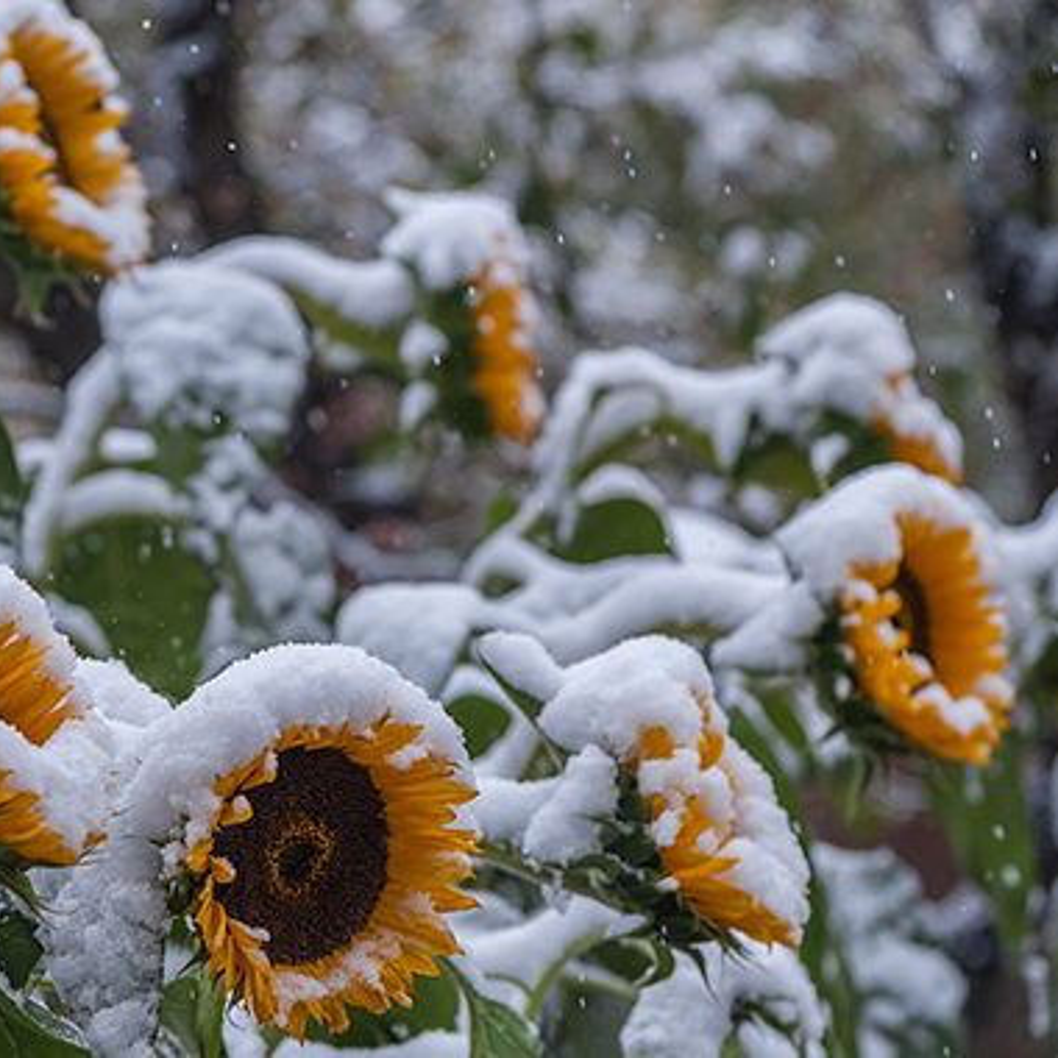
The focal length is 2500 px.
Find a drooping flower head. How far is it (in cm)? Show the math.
Location: (316, 831)
Edges: (285, 647), (346, 1025)
Size in pixels = sqrt((346 - 285)**2 + (1025 - 647)**2) = 383 px
Actual size ~ 15.9 cm
Depth = focal length * actual size / size in pixels = 2500 * 15.9 / 383 = 103.8 cm
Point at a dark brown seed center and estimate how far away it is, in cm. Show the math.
Location: (307, 856)
Edges: (282, 964), (332, 750)
Size in pixels = sqrt((332 - 282)**2 + (964 - 750)**2) = 220 px
Actual size ~ 9.2 cm
Depth = focal length * actual size / size in pixels = 2500 * 9.2 / 220 = 104.5 cm
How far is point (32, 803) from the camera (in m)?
0.954
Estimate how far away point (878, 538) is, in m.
1.545
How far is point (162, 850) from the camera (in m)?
1.006
